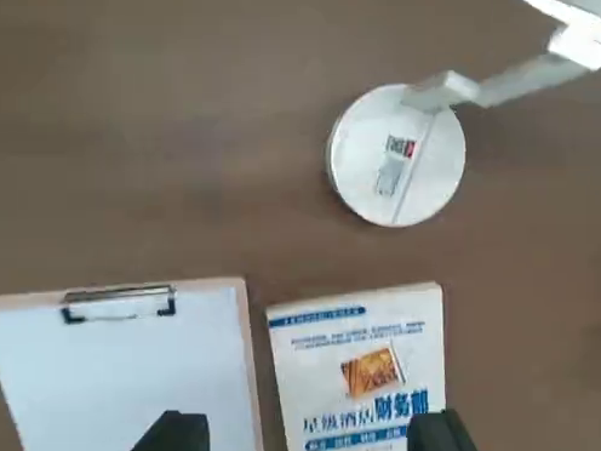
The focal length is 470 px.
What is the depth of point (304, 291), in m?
0.449
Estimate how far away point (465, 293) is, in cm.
47.9
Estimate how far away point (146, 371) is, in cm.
43.7
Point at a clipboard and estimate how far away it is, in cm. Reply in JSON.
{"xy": [132, 401], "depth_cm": 44.5}
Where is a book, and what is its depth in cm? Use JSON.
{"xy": [360, 401], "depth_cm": 47.7}
